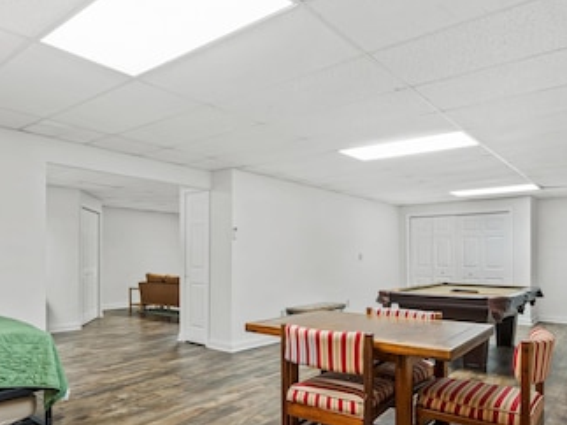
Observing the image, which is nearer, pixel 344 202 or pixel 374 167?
pixel 374 167

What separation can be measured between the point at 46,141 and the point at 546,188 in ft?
23.7

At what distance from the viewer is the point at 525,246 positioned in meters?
8.47

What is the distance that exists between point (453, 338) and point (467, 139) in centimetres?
257

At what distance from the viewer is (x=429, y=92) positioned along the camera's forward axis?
3234mm

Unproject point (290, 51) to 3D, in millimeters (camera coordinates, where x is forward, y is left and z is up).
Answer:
(2540, -16, 833)

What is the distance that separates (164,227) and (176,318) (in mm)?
3258

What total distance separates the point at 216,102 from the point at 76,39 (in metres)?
1.13

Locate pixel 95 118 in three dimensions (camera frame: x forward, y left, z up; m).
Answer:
(3.57, 1.49, 0.73)

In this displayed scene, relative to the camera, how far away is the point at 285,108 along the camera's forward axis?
3.49 meters

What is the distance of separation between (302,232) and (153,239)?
491 centimetres

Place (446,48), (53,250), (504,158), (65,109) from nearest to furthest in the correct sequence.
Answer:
1. (446,48)
2. (65,109)
3. (504,158)
4. (53,250)

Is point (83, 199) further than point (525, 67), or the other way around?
point (83, 199)

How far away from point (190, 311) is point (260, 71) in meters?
4.07

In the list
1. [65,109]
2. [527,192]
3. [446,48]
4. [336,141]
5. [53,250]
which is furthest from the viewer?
[527,192]

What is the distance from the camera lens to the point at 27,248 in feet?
12.5

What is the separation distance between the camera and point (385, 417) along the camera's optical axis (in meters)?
3.36

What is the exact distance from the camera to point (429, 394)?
2.43m

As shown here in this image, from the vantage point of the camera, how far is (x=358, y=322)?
303cm

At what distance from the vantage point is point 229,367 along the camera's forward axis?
4690 mm

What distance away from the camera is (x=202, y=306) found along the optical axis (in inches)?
233

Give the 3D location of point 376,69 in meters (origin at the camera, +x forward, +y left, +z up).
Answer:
(2.83, -0.51, 0.81)

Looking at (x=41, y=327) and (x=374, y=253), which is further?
(x=374, y=253)
